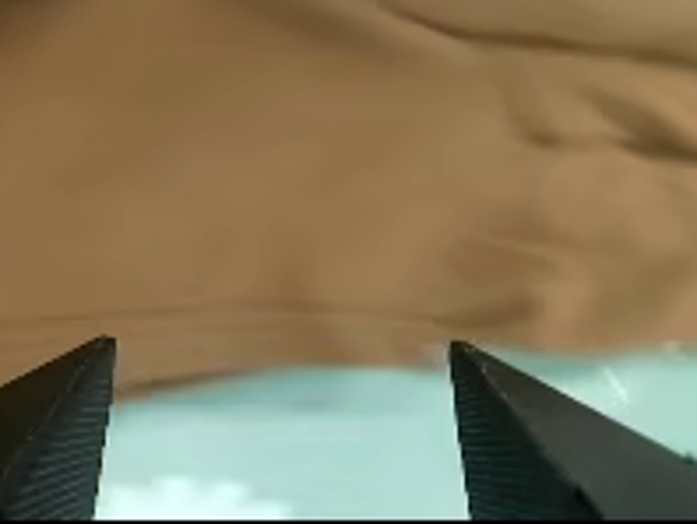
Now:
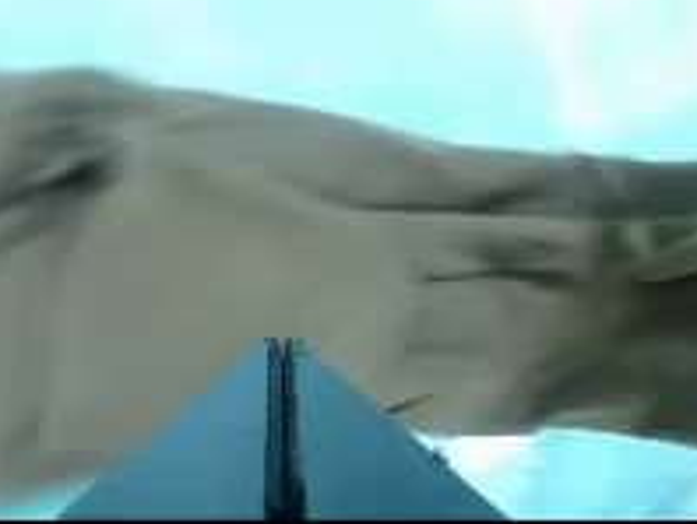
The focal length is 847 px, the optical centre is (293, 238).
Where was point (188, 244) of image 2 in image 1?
[627, 227]
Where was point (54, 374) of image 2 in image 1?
[479, 290]
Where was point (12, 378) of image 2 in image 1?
[448, 273]
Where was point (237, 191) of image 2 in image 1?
[683, 200]
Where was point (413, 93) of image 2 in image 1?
out of view
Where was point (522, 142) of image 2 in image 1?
out of view
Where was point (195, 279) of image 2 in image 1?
[618, 264]
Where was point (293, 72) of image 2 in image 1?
out of view
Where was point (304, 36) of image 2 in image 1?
out of view
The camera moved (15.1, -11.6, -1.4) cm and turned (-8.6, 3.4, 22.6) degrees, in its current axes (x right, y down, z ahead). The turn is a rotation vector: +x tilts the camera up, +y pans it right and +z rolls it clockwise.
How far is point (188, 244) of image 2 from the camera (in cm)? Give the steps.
In image 1: (627, 227)
Lens distortion: small
Without the rotation = (627, 227) rotated by (8.6, -3.4, -22.6) degrees = (524, -16)
Parallax in x = 524 - 188 = 336 px
Pixels from centre = 524 - 293 = 231 px
Depth = (focal length * move right - pixels from centre * move ahead) / parallax = (847 * 15.1 - 231 * (-1.4)) / 336 = (12789.7 - (-323.4)) / 336 = 13113.1 / 336 = 39.0 cm
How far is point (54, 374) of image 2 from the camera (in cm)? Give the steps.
In image 1: (479, 290)
Lens distortion: small
Without the rotation = (479, 290) rotated by (8.6, -3.4, -22.6) degrees = (410, 100)
Parallax in x = 410 - 54 = 356 px
Pixels from centre = 410 - 293 = 117 px
Depth = (focal length * move right - pixels from centre * move ahead) / parallax = (847 * 15.1 - 117 * (-1.4)) / 356 = (12789.7 - (-163.8)) / 356 = 12953.5 / 356 = 36.4 cm
